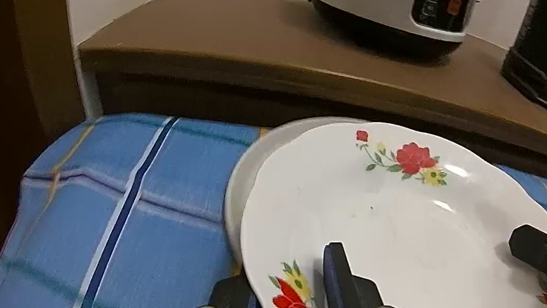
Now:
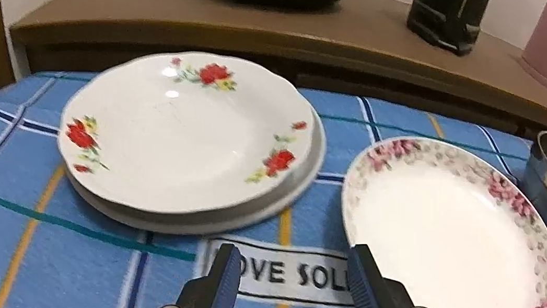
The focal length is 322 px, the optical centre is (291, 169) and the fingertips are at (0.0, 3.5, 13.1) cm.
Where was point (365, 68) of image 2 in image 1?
[488, 133]
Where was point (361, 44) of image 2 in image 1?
[491, 109]
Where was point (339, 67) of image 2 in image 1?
[468, 130]
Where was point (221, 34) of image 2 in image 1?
[368, 92]
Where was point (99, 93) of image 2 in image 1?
[280, 180]
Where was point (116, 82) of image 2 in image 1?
[296, 164]
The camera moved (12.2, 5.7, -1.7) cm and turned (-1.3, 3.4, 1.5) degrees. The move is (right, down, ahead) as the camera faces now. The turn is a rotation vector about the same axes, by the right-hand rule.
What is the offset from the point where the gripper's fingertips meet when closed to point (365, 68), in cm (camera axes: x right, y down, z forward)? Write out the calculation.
In image 1: (488, 133)
Lens distortion: too large to triangulate
Depth by eye ≈ 32.6 cm
Right of the camera ≈ 8.0 cm
Down from the camera ≈ -10.8 cm
Offset = (right, down, depth) - fingertips = (8.0, -10.8, 32.6) - (0.0, 3.5, 13.1) = (8.0, -14.3, 19.5) cm
Between the fingers? no
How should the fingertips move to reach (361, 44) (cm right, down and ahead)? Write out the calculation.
In image 1: (491, 109)
Lens distortion: too large to triangulate
Depth by eye ≈ 32.2 cm
Right of the camera ≈ 7.6 cm
Down from the camera ≈ -13.5 cm
Offset = (right, down, depth) - fingertips = (7.6, -13.5, 32.2) - (0.0, 3.5, 13.1) = (7.6, -17.0, 19.1) cm
Between the fingers? no
